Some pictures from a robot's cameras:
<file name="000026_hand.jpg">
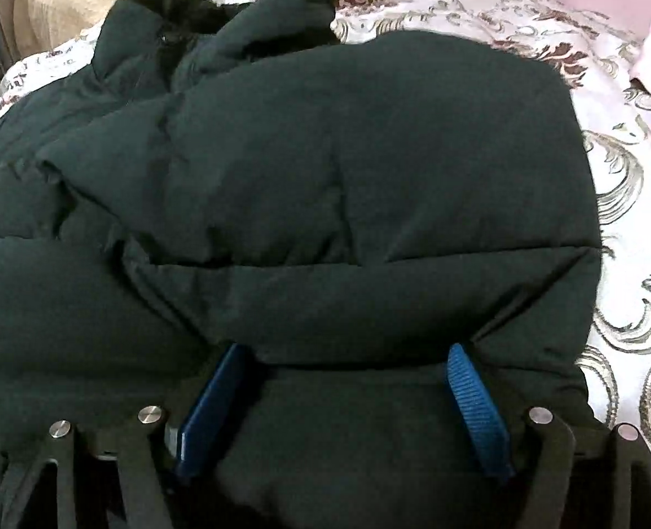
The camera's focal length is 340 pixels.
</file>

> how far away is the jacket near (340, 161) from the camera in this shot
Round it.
11 centimeters.
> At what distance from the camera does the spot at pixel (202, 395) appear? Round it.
8 centimeters.
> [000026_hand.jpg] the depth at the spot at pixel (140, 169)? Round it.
12 centimeters.
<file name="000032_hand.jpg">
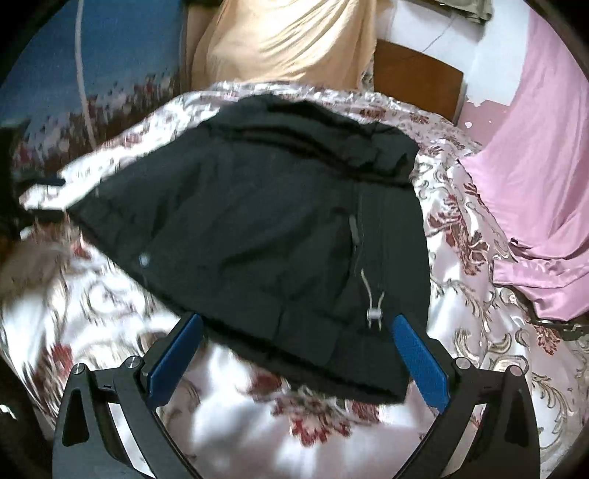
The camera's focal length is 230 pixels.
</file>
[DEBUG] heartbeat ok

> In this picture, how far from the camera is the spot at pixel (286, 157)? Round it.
39 centimeters.
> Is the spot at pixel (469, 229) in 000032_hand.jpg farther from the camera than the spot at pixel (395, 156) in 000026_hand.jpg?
Yes.
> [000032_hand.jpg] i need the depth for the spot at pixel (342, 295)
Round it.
18 centimeters.
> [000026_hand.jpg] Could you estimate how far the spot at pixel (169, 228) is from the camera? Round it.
12 centimeters.
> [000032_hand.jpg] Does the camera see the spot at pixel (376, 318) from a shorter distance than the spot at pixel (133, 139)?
Yes.
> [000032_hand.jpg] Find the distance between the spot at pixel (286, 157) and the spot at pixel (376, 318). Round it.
32 centimeters.
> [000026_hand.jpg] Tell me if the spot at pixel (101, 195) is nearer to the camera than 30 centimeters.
Yes.
